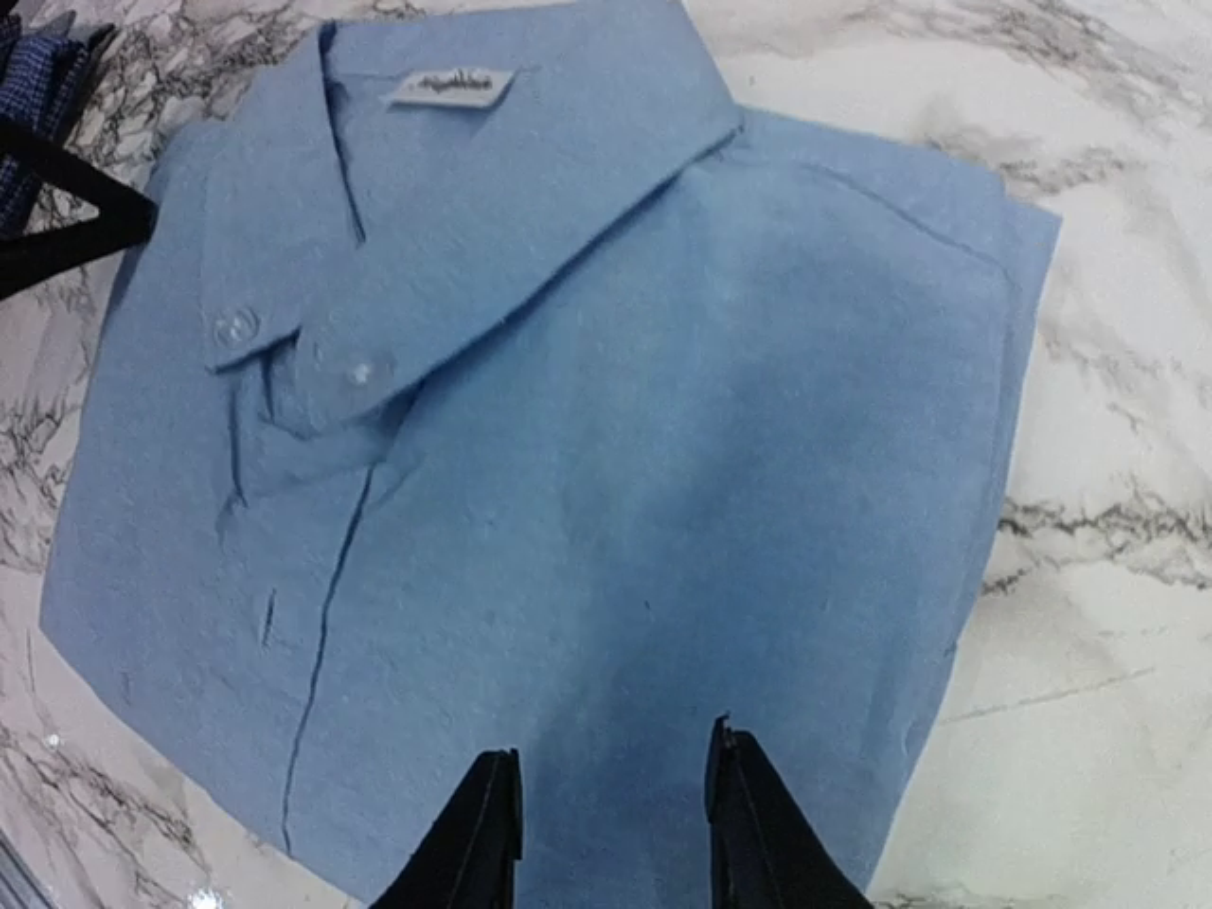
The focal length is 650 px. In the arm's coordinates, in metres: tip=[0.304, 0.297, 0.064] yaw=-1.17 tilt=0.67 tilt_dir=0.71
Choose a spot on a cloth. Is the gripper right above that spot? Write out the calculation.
Cloth: at (561, 425)
Spot straight below the gripper: (623, 744)
Offset right in the image ≈ -0.010 m
Offset up in the image ≈ 0.061 m
Image right, in the arm's axes = (cos(yaw), sin(yaw)) = (cos(-1.17), sin(-1.17)) = (0.390, -0.921)
Image up, in the arm's axes = (-sin(yaw), cos(yaw)) = (0.921, 0.390)
Move = offset right × image right + offset up × image up = -0.010 × (0.390, -0.921) + 0.061 × (0.921, 0.390) = (0.052, 0.033) m
Goal = tip + move = (0.304, 0.297) + (0.052, 0.033) = (0.356, 0.330) m
Length of the move = √(0.052² + 0.033²) = 0.062 m
Lined up (within 0.02 m)? 0.062 ≥ 0.02, so no
